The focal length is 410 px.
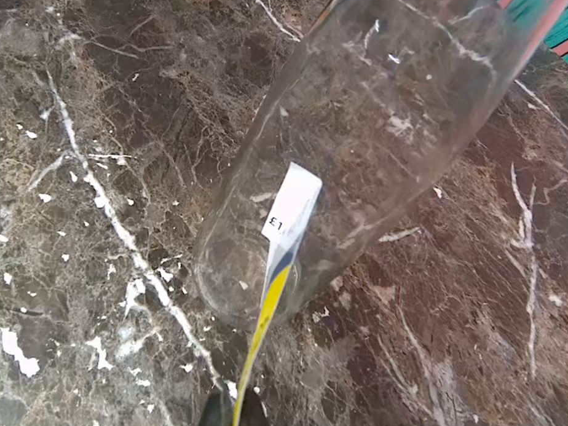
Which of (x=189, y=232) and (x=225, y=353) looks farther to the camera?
(x=189, y=232)

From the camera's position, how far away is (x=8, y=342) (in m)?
0.217

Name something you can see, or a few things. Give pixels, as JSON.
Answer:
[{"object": "clear glass bottle", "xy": [377, 100]}]

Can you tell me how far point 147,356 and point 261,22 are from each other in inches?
12.13

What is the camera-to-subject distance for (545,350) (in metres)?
0.303

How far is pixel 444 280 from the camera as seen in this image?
30.9 centimetres

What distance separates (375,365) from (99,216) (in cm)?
19.4

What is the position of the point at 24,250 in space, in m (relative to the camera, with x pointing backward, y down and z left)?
(-0.241, 0.022, 0.162)

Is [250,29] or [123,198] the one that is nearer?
[123,198]

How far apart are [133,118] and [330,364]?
0.215 meters

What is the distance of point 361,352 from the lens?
26.9cm

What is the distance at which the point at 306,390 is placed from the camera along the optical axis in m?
0.249

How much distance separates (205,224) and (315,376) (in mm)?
111

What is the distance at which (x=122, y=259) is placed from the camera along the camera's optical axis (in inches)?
10.04

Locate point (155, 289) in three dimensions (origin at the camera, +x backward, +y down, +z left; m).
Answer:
(-0.252, 0.044, 0.080)

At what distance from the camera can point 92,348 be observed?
22.7cm

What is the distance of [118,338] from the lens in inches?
9.19

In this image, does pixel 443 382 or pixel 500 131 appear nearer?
pixel 443 382
